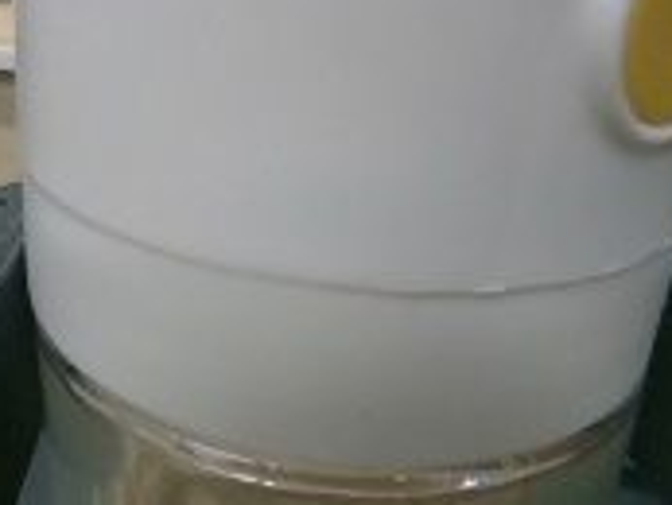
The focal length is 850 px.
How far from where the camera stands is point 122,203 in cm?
6.1

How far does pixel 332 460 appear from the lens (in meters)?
0.066

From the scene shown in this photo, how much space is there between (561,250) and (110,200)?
0.108 ft

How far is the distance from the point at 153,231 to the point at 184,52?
14 mm

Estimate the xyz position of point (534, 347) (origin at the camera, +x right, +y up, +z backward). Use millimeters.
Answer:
(14, -7, -66)

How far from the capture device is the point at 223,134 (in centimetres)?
5.6

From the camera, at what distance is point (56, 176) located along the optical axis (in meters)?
0.065

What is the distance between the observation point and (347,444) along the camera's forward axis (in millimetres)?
65

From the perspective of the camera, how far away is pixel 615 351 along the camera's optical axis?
7.3 centimetres

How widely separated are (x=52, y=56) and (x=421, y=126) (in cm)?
2.8

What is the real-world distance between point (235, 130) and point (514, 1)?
19 millimetres

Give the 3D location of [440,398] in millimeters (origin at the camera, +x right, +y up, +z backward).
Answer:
(7, -11, -65)

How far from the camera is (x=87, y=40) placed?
0.057 meters

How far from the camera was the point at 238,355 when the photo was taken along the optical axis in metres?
0.062

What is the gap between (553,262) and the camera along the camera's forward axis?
0.063 metres

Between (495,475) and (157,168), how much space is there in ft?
0.119

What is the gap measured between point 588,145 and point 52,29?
0.128 feet

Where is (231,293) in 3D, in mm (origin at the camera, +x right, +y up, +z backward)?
(-8, -3, -60)
